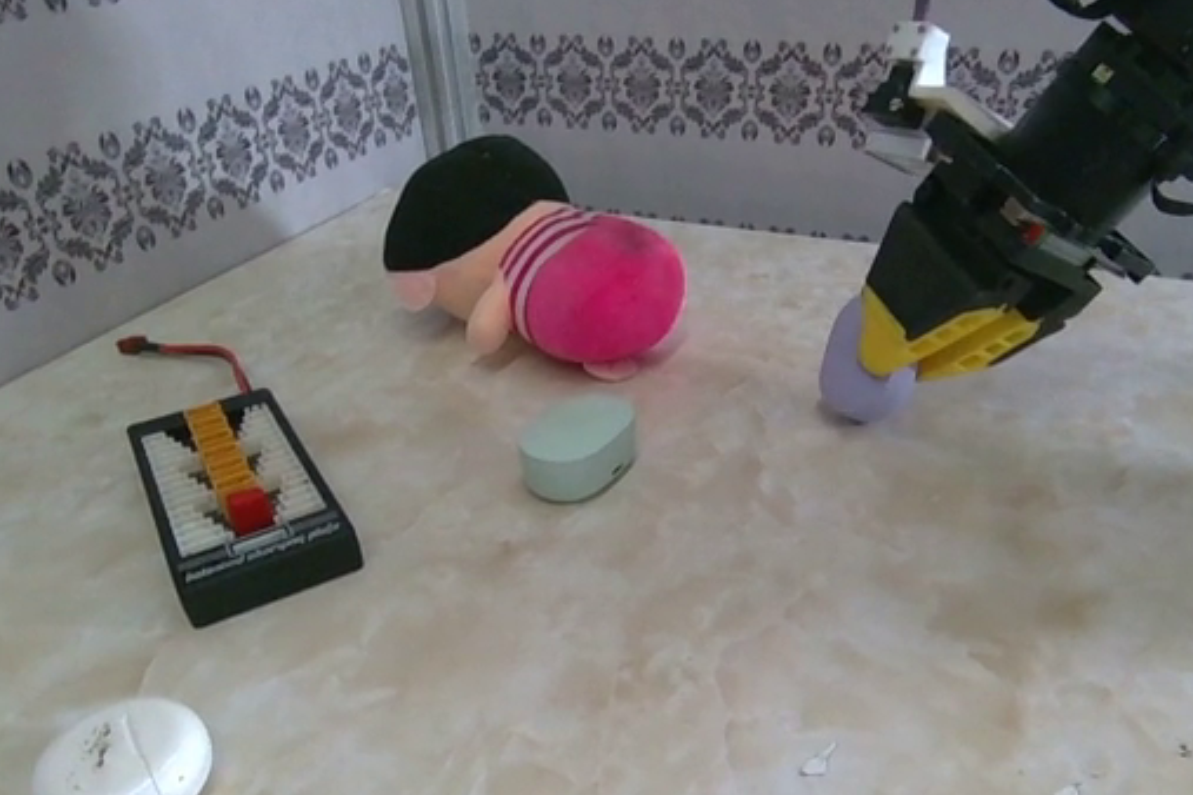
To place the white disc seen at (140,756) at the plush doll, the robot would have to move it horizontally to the right in the image.
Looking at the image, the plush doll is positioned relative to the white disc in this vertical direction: up.
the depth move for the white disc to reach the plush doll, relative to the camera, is farther
